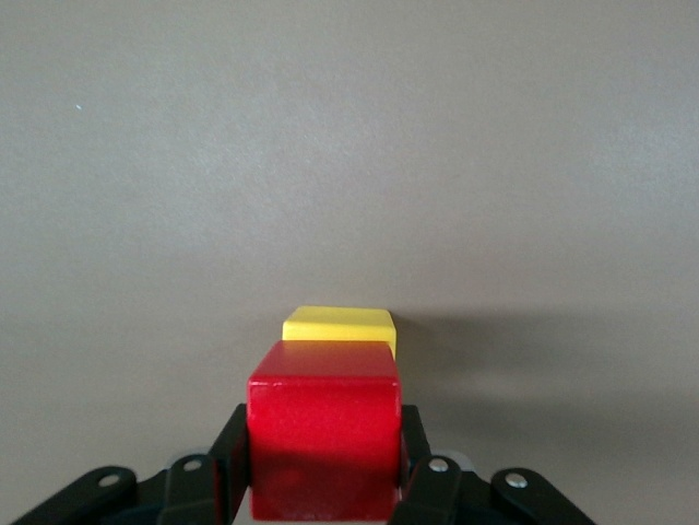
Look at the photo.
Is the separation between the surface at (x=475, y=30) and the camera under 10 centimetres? no
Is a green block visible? no
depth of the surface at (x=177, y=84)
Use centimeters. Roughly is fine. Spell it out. twenty-two centimetres
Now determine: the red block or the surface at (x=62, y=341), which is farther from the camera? the surface at (x=62, y=341)
